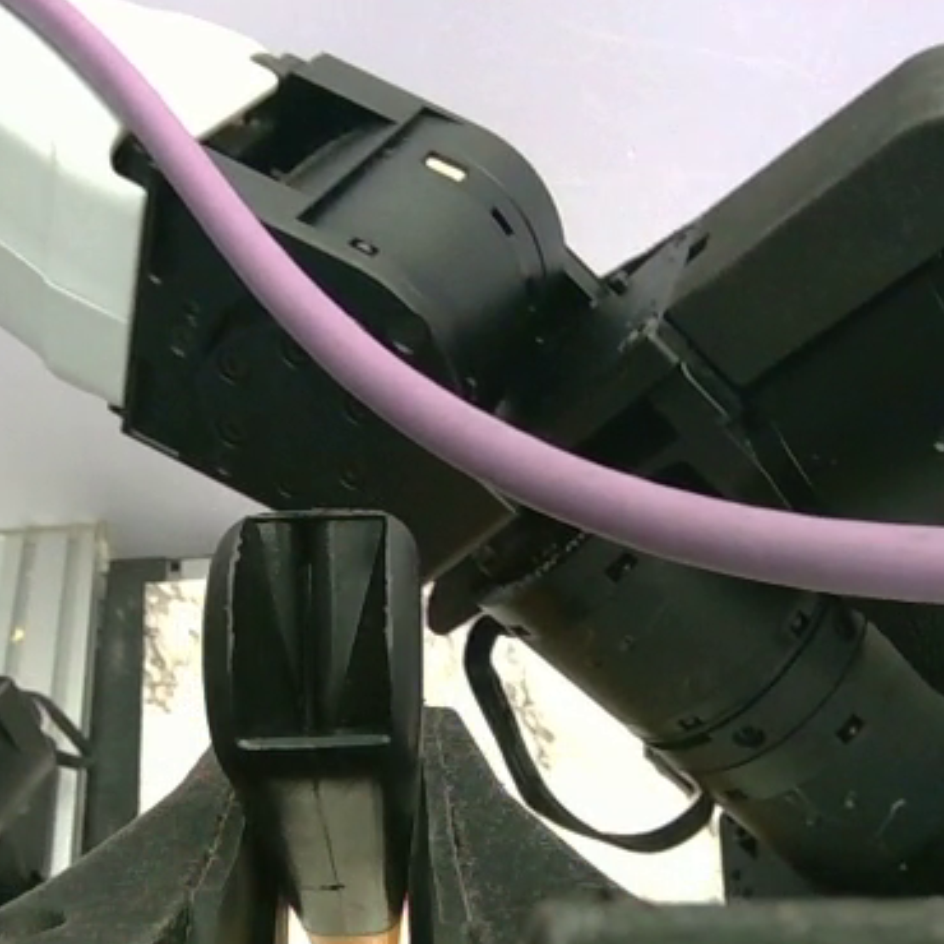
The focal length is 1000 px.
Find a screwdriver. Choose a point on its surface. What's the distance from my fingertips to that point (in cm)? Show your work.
Where the fingertips would meet: pixel (361, 733), depth ≈ 14.9 cm
Screwdriver: pixel (309, 639), depth ≈ 8.9 cm
Ahead = object depth - fingertip depth = 8.9 - 14.9 = -6.0 cm
Right of the fingertips ≈ -0.2 cm
Down from the fingertips ≈ -1.6 cm
Total distance = sqrt(ahead^2 + right^2 + down^2) = sqrt((-6.0)^2 + (-0.2)^2 + (-1.6)^2) = 6.2 cm
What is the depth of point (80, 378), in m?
0.187
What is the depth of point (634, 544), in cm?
12.3
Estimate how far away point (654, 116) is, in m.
0.565
